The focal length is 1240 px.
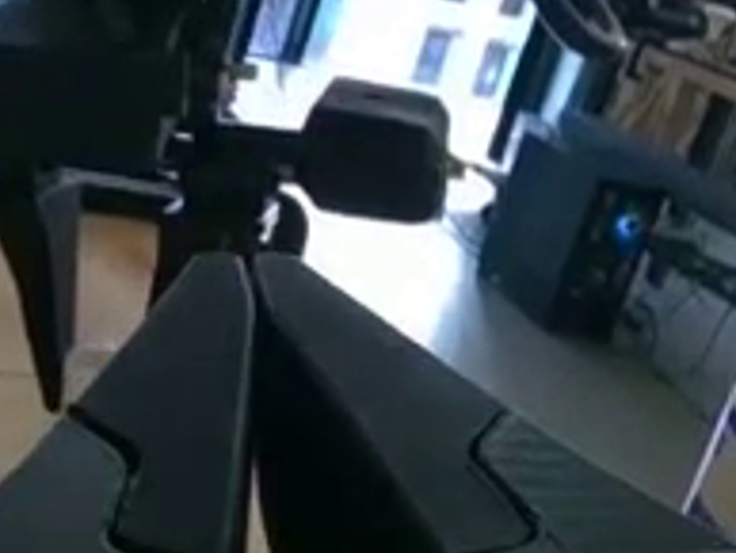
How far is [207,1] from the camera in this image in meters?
0.345

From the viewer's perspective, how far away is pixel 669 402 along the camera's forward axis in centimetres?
334.9

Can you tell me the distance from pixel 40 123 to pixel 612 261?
328.8 centimetres

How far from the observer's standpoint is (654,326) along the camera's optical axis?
3712 mm

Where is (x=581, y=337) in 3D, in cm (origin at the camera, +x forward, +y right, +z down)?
(360.7, 56.7, 15.5)

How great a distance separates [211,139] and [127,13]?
46 mm

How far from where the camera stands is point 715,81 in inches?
139.59

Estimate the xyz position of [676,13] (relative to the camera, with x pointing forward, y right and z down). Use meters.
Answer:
(3.805, 0.902, -0.787)

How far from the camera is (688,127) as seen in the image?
3.936 metres

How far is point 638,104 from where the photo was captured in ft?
13.087

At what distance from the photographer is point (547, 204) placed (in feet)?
11.872

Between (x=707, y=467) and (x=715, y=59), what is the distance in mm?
3770

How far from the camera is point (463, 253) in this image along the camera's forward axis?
156.35 inches

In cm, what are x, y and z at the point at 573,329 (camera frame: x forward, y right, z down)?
(357.8, 54.3, 13.4)

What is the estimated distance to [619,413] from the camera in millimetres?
3129

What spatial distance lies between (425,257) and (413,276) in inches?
8.18

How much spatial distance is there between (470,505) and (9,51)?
0.308 metres
